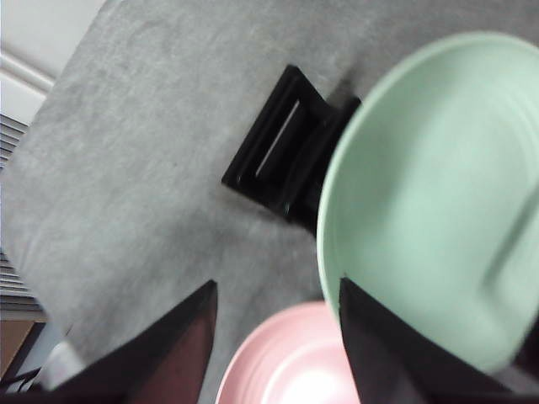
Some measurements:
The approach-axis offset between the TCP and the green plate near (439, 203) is 121 millimeters.
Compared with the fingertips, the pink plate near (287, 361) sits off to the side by 9 millimeters right.
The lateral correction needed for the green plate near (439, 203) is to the right.
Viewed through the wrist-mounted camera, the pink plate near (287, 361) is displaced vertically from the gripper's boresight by 177 millimeters down.
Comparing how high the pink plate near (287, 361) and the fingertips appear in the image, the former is lower.
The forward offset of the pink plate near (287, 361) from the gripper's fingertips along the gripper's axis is 153 millimeters.
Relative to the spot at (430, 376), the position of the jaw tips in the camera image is higher.
